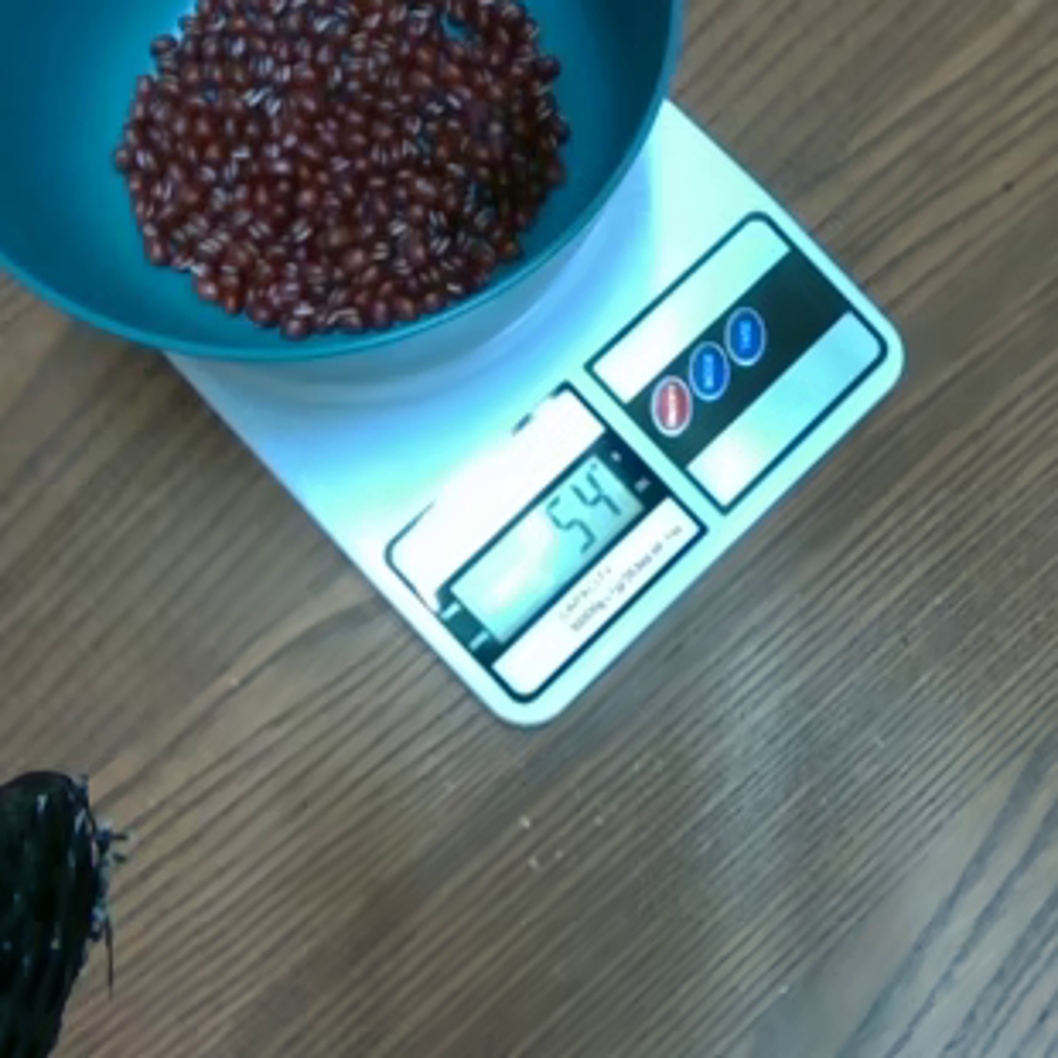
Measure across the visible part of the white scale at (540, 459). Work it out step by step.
Physical size ≈ 15.1 cm
Edge pixels: (348, 552), (753, 180)
Size in the image = √((753 − 348)² + (552 − 180)²) = 550 px
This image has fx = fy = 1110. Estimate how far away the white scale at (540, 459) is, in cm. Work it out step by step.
Depth = focal length × physical size ÷ size in the image = 1110 × 15.1 ÷ 550 = 30.5 cm
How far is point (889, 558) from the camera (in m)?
0.315
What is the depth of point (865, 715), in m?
0.306
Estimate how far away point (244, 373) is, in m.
0.299
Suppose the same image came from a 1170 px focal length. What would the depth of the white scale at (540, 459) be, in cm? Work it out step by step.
Depth = focal length × physical size ÷ size in the image = 1170 × 15.1 ÷ 550 = 32.1 cm
